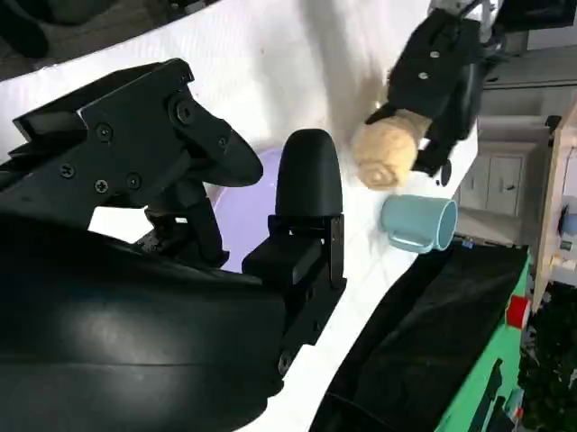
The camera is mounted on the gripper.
Give me the range from the camera to the towel @ [388, 148].
Options: 17.6 centimeters | 5.4 centimeters | 9.8 centimeters | 31.7 centimeters
31.7 centimeters
Give me the range from the camera to the spot at pixel [229, 219].
Options: 30.9 centimeters | 20.7 centimeters
30.9 centimeters
Give me the range from the camera to the spot at pixel [377, 84].
Options: 62.0 centimeters | 43.3 centimeters | 88.7 centimeters | 126.8 centimeters
43.3 centimeters
Give me the range from the camera to the spot at pixel [256, 195].
Options: 20.0 centimeters | 33.1 centimeters
33.1 centimeters
